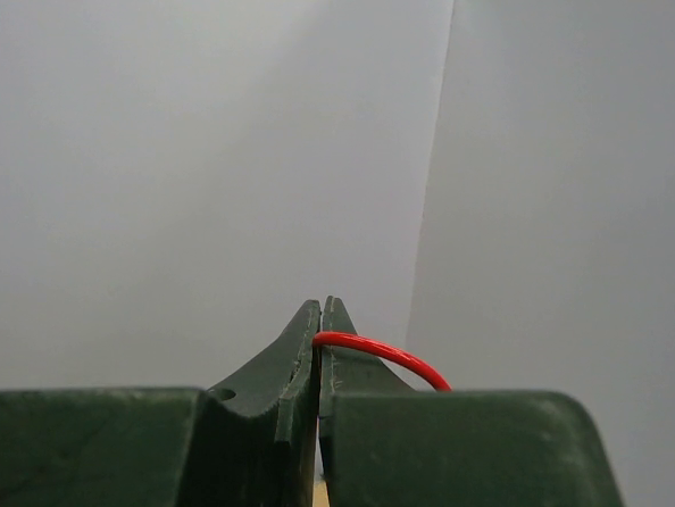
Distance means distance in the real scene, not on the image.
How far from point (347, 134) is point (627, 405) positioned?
560 millimetres

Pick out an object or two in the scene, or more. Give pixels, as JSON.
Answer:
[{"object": "red cable", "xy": [384, 350]}]

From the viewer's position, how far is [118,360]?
0.661 metres

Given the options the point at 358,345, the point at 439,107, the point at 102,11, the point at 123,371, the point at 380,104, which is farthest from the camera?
the point at 439,107

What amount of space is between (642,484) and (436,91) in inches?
26.52

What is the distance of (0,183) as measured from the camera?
546mm

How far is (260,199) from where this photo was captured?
71.0 centimetres

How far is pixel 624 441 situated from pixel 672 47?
1.546ft

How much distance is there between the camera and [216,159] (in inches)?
26.04

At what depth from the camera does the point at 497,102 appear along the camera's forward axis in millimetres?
710

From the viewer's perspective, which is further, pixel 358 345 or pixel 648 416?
pixel 648 416

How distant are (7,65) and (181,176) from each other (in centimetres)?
23.2

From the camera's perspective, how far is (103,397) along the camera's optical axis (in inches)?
1.35

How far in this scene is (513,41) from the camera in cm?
67.4

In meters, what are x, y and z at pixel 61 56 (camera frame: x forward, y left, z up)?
(0.547, 0.339, 0.243)

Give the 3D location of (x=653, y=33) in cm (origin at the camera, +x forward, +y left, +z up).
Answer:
(49.8, -35.7, 24.8)

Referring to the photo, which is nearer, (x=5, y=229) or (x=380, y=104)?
(x=5, y=229)

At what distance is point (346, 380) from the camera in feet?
0.270
